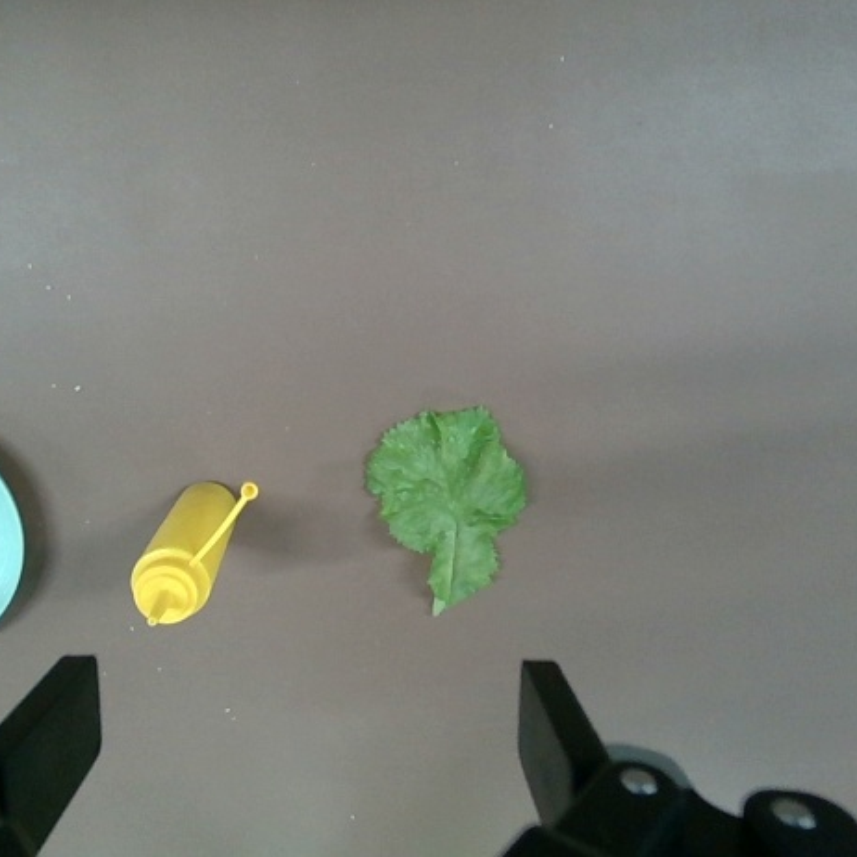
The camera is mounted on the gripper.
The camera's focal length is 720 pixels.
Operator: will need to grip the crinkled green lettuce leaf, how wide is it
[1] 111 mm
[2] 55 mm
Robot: 1
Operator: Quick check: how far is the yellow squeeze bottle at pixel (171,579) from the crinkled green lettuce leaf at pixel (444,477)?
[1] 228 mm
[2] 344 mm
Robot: 1
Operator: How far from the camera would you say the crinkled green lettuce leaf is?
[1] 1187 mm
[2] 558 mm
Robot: 2
